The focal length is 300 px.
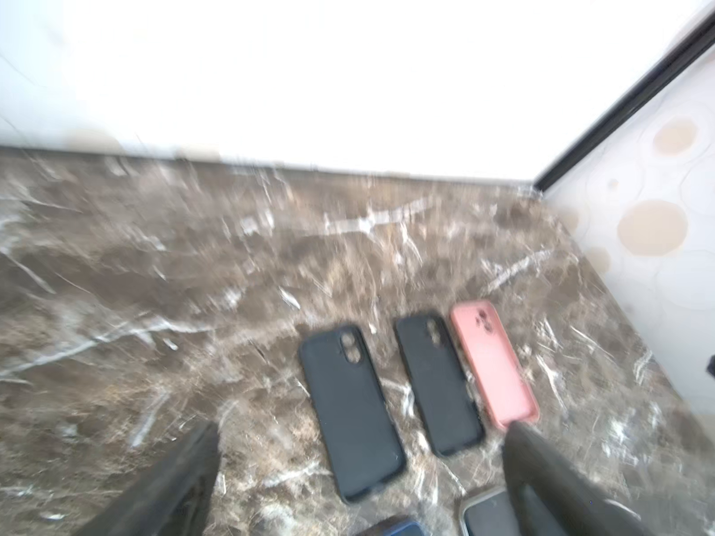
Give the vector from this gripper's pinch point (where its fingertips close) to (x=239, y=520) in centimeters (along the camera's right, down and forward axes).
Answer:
(-9.1, 13.2, 13.8)

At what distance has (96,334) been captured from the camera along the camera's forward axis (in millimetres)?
257

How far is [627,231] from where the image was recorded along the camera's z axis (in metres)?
0.625

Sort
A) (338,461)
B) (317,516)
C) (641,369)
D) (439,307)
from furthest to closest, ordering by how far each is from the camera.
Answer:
(641,369)
(439,307)
(338,461)
(317,516)

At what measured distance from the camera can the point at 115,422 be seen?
234mm

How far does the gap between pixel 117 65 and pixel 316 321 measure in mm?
330

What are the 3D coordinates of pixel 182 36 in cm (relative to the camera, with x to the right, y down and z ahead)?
(-18.3, -22.6, 31.5)

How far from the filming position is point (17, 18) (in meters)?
0.268

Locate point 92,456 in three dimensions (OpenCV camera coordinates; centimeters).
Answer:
(-19.5, 12.9, 22.0)

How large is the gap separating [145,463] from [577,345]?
572 millimetres

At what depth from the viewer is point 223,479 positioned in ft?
0.789

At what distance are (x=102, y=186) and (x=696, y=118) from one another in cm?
91.7

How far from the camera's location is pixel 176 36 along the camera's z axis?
1.030 feet

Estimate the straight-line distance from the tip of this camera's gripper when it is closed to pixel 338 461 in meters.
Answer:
0.216

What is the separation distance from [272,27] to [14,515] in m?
0.441

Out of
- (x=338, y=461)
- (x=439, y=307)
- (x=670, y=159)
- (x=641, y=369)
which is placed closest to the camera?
(x=338, y=461)

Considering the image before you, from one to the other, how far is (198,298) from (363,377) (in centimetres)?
18.6

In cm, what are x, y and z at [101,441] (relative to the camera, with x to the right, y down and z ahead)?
(-19.2, 12.2, 22.5)

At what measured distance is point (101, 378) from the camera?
244 millimetres

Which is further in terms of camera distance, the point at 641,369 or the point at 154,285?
the point at 641,369

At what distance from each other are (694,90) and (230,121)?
0.789 metres

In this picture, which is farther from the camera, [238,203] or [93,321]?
[238,203]

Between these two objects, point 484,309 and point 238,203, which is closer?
point 238,203

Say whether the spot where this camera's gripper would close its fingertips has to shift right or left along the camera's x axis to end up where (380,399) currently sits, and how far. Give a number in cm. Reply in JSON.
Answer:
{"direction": "right", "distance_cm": 2.5}

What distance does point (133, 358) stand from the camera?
10.17 inches

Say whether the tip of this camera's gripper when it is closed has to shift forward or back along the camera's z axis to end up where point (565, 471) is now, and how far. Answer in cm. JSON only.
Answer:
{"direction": "back", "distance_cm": 2.3}

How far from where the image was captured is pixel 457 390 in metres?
0.356
